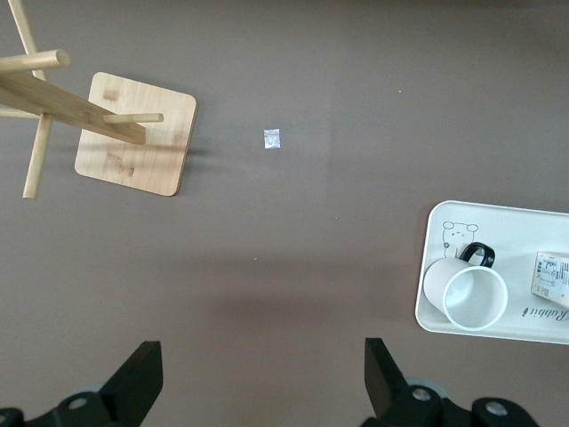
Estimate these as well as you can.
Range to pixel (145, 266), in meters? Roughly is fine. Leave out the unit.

0.56

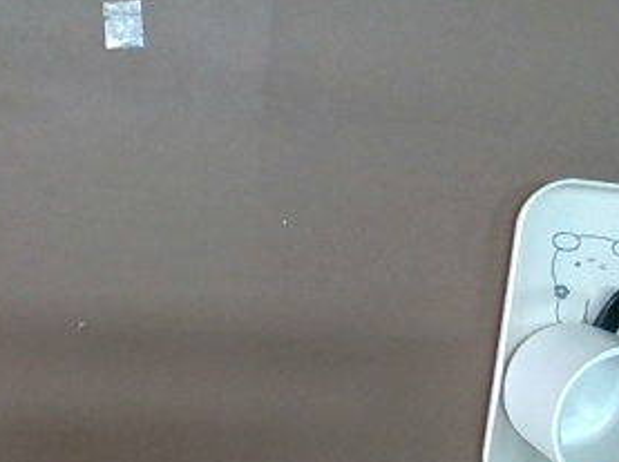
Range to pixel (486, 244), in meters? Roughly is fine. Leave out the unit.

0.59

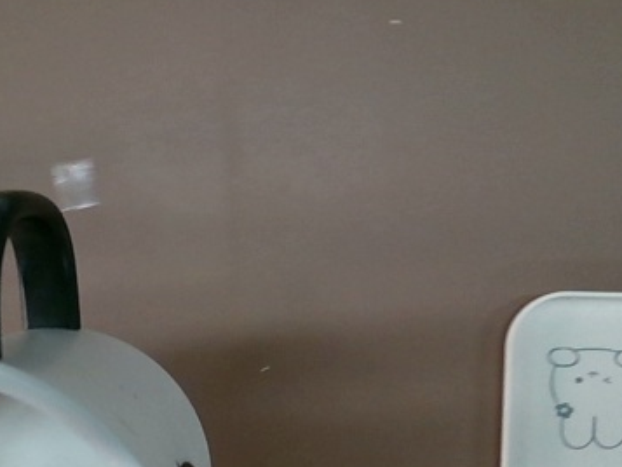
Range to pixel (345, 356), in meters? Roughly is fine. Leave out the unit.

0.42

